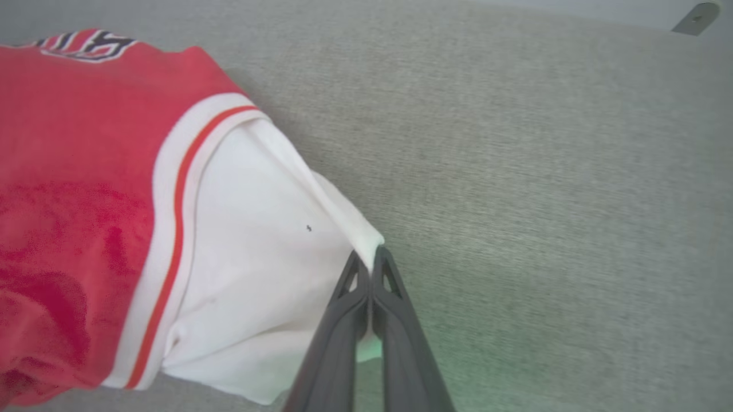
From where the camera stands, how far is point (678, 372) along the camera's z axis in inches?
4.66

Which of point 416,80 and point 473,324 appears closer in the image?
point 473,324

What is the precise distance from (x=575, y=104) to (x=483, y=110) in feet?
0.179

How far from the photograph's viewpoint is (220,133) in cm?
12.6

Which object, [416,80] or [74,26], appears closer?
[416,80]

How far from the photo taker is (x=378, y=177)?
0.150 m

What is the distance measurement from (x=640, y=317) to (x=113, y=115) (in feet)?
0.853

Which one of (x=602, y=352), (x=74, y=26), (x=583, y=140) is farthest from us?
(x=74, y=26)

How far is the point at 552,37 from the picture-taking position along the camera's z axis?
0.184 metres

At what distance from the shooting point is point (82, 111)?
12.8 cm

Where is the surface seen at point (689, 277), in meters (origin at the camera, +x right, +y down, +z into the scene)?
(0.155, 0.035, 0.130)

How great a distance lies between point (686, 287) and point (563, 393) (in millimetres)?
80

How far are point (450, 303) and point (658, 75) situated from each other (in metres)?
0.197

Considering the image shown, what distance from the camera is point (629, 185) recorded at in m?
0.145

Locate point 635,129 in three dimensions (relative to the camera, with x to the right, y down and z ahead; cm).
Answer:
(15.1, -4.2, 15.6)

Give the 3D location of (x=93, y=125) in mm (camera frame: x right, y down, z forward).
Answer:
(-126, -36, 128)

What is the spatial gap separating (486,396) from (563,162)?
0.394ft

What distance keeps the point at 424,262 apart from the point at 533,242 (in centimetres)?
5.4

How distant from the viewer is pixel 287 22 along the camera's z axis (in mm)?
197

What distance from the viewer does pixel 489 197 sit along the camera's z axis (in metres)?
0.144

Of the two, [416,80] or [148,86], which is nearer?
[148,86]

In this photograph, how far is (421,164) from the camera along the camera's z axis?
151 mm

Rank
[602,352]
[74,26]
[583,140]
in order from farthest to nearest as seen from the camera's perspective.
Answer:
[74,26] → [583,140] → [602,352]
